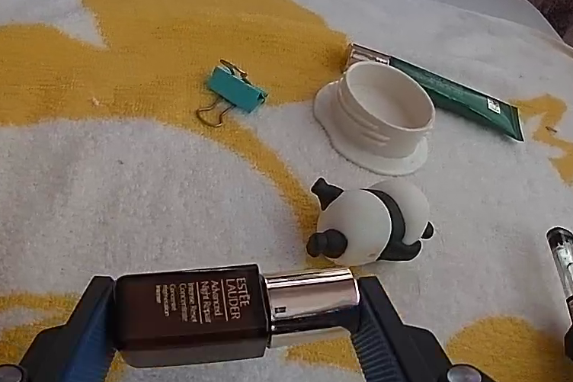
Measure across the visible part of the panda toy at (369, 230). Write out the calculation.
True size ≈ 2.7 cm
Endpoints: (369, 187), (369, 261)
Apparent size = 261 − 187 = 74 px
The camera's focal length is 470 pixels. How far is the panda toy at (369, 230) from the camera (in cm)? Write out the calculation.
Depth = focal length × true size ÷ apparent size = 470 × 2.7 ÷ 74 = 17.1 cm
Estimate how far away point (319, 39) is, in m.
0.263
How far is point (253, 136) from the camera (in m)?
0.209
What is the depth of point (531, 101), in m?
0.298
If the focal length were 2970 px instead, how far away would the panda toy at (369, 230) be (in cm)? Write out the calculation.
Depth = focal length × true size ÷ apparent size = 2970 × 2.7 ÷ 74 = 108.4 cm
